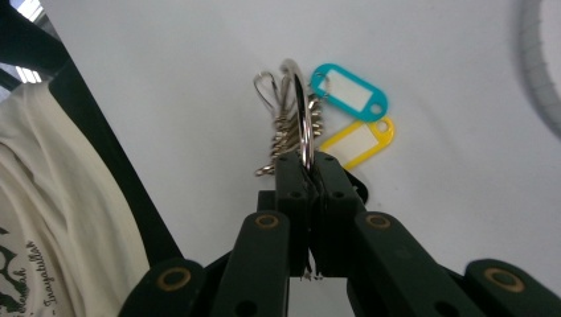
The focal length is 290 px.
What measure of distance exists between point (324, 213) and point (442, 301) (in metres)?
0.04

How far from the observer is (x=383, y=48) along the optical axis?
0.542ft

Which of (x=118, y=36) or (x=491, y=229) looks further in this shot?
(x=118, y=36)

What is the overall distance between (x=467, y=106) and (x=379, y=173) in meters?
0.06

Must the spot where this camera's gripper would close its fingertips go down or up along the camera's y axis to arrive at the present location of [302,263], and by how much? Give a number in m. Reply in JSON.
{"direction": "down", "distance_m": 0.022}

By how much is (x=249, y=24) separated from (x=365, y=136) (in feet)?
0.34

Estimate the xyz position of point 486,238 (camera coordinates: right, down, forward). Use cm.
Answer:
(11.5, 4.4, 15.8)

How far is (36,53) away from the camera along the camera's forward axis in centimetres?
41.0

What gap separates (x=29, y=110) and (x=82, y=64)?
170mm

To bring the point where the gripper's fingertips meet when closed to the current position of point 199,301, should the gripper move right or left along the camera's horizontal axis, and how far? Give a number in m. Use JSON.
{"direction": "left", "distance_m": 0.024}

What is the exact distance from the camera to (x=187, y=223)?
0.699ft

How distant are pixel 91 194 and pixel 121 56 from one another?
0.16 m

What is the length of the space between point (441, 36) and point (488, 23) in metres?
0.02

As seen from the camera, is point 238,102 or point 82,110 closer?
point 238,102

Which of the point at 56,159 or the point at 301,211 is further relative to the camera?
the point at 56,159

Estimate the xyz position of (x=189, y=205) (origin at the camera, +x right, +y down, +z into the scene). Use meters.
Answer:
(-0.066, 0.034, 0.211)

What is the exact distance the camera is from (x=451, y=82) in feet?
0.51

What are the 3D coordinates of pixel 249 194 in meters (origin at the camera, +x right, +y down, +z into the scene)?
(-0.020, 0.024, 0.197)

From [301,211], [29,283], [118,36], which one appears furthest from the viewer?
[29,283]

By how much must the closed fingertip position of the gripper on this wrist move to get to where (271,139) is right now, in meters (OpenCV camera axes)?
(-0.014, -0.021, 0.077)

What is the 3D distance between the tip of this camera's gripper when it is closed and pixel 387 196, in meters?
0.08

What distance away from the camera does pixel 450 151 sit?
0.524ft

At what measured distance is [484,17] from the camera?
15.0 centimetres

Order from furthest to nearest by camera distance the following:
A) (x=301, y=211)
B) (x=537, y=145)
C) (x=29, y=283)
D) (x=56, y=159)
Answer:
(x=56, y=159)
(x=29, y=283)
(x=537, y=145)
(x=301, y=211)

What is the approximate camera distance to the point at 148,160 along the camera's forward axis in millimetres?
218

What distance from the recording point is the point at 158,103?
212mm

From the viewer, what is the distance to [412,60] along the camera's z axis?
161 mm
